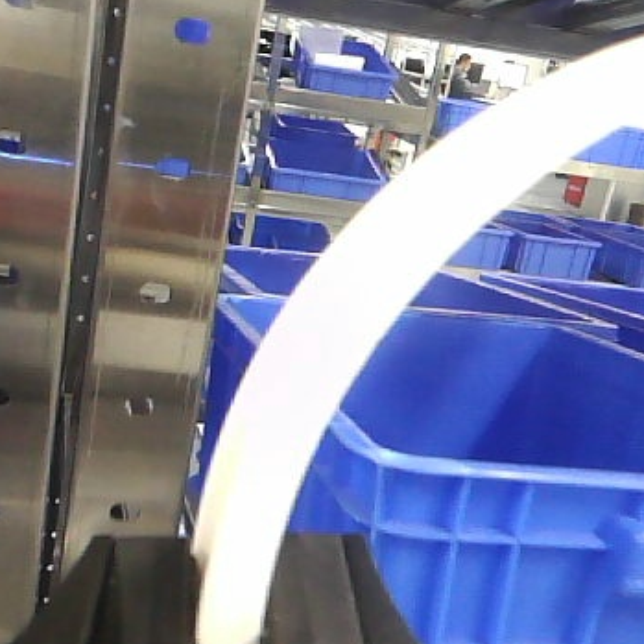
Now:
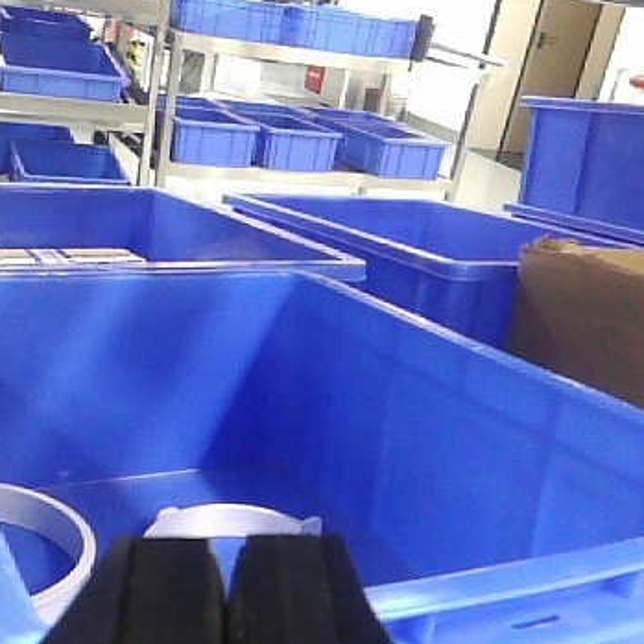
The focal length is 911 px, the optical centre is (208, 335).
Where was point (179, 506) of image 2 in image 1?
hidden
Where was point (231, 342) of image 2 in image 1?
[487, 379]
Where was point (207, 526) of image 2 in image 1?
hidden
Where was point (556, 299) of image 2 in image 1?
out of view
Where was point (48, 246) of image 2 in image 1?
hidden
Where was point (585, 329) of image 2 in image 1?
out of view
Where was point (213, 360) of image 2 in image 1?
[470, 393]
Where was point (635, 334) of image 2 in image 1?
out of view
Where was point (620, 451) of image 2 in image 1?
out of view
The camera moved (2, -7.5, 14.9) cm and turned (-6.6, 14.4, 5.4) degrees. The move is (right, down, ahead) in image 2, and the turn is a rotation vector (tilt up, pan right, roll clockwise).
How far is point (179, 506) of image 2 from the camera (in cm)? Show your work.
Same point in image 1: hidden, so can't triangulate
Depth by eye ≈ 67.5 cm
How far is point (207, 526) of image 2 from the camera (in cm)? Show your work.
Same point in image 1: hidden, so can't triangulate
Depth by eye ≈ 60.9 cm
